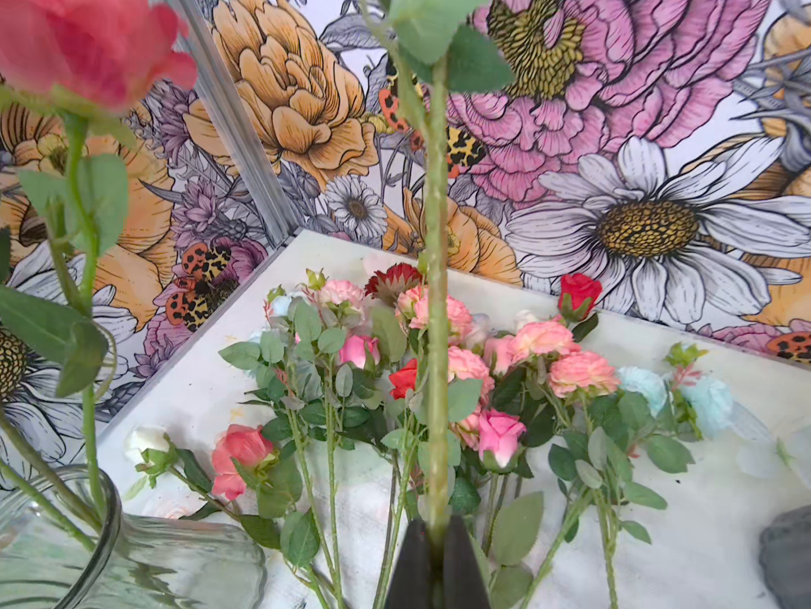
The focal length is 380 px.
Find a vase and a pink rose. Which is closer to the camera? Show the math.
Vase: pixel (163, 578), depth: about 28.6 cm
Pink rose: pixel (580, 371), depth: about 39.5 cm
Compare the depths: 28.6 < 39.5
Answer: vase
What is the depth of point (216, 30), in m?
0.532
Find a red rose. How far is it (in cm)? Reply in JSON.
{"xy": [404, 379], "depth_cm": 45.8}
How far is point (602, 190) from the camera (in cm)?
44.4
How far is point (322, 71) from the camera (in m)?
0.502
